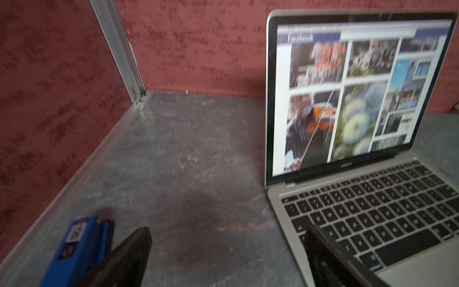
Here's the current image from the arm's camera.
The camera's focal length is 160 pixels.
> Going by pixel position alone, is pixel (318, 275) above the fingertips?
No.
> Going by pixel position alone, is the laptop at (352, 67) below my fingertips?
No.
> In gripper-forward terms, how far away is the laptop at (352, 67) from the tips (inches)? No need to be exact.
7 inches.
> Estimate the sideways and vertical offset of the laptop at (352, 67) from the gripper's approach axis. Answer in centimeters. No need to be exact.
Right 17 centimeters; up 7 centimeters.
